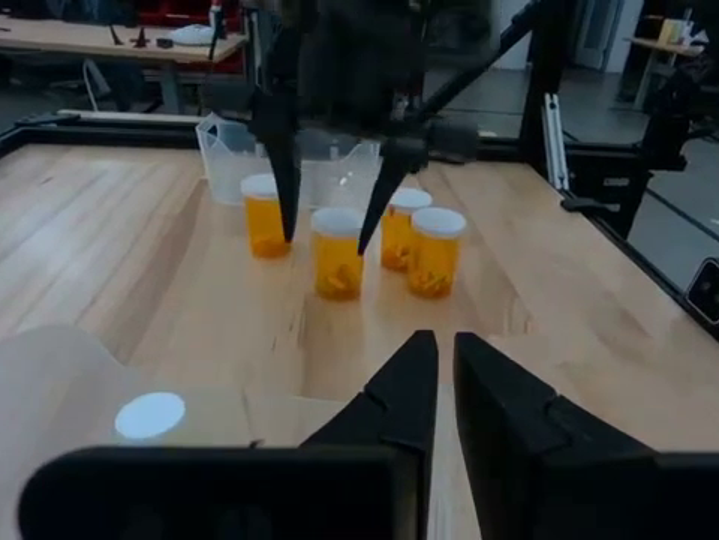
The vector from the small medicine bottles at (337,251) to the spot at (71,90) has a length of 3.45m.
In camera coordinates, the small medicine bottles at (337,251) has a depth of 0.38m.
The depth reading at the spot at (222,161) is 0.54m.
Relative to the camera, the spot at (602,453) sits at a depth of 0.05m.
